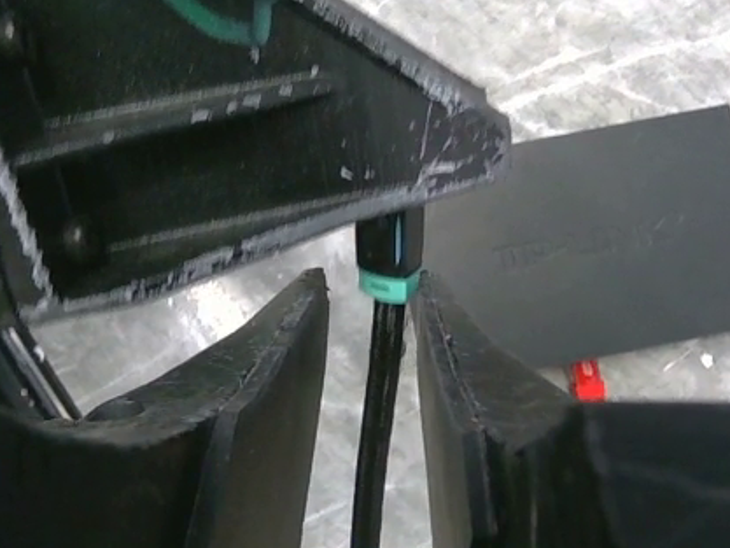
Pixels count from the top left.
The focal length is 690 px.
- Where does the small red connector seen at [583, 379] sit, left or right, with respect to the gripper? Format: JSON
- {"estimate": "right"}
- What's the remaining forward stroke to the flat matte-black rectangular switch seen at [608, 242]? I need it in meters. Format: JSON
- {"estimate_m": 0.099}
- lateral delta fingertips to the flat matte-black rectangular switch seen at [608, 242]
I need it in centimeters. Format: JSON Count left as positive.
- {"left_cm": -9.9}
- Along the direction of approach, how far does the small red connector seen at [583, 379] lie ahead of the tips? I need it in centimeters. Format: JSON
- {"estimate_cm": 5.5}
